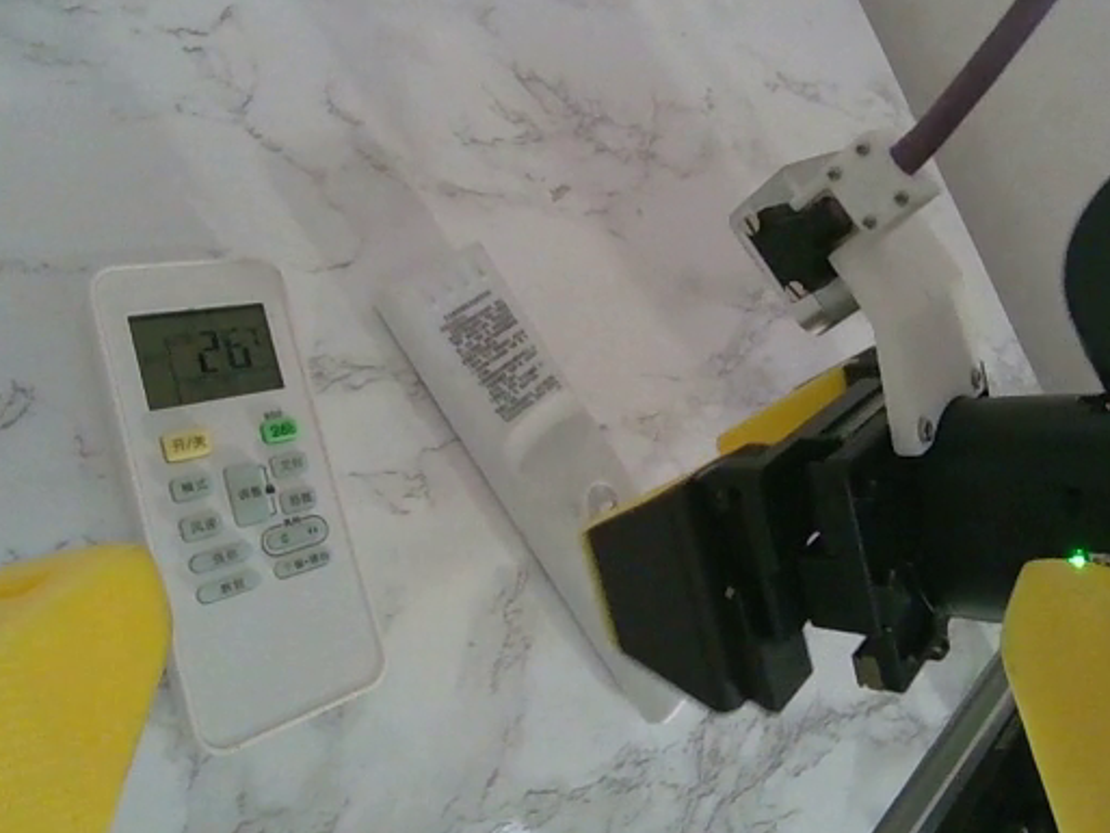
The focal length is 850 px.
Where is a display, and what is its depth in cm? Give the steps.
Pixel: (204, 353)
Edges: (138, 364), (270, 341)
Span in the image = √((270 - 138)² + (364 - 341)²) = 134 px
Actual span ≈ 3.6 cm
Depth = focal length × actual span / span in the image = 850 × 3.6 / 134 = 22.8 cm
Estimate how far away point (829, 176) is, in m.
0.21
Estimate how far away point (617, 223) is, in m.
0.39
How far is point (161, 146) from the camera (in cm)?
26.5
